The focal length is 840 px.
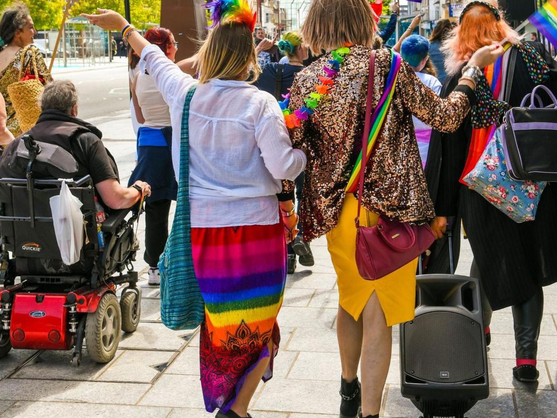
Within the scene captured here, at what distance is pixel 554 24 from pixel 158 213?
327 cm

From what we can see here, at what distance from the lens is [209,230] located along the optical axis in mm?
3344

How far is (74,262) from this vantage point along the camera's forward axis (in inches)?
172

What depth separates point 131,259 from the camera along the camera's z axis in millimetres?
5056

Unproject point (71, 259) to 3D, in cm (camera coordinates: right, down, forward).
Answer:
(-105, 25, 431)

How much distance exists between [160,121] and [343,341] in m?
2.82

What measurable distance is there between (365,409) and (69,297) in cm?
185

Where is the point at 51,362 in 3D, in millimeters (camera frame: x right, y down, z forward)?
(-1239, 836, 4649)

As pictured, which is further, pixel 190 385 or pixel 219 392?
pixel 190 385

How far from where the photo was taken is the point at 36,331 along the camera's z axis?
448cm

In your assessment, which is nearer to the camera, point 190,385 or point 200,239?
point 200,239

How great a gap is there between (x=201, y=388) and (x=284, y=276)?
29.8 inches

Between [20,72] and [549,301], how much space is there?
3.99 metres

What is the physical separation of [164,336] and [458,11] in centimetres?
252

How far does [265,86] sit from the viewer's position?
6.90 metres

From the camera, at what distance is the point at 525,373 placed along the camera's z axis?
404cm

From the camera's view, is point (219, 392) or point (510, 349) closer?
point (219, 392)

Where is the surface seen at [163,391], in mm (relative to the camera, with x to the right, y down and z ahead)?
(-560, 892, 4148)

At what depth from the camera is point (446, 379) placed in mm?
3491

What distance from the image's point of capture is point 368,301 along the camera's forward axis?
335 cm

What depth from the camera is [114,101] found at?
2771 centimetres
